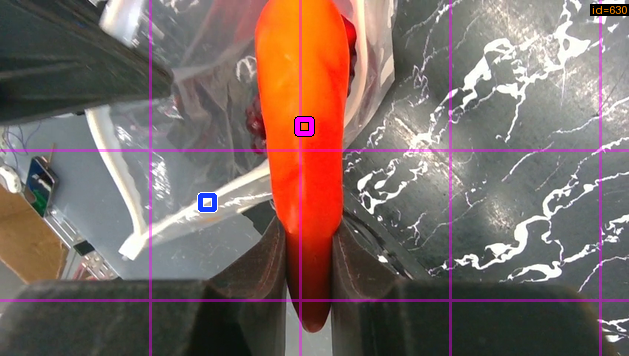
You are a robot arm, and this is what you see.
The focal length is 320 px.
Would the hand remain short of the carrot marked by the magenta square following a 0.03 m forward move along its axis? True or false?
false
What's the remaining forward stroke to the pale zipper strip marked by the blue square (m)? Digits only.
0.036
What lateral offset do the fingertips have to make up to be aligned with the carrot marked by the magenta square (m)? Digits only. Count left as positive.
0.002
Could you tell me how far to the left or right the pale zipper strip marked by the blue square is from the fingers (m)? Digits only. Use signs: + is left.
0.063
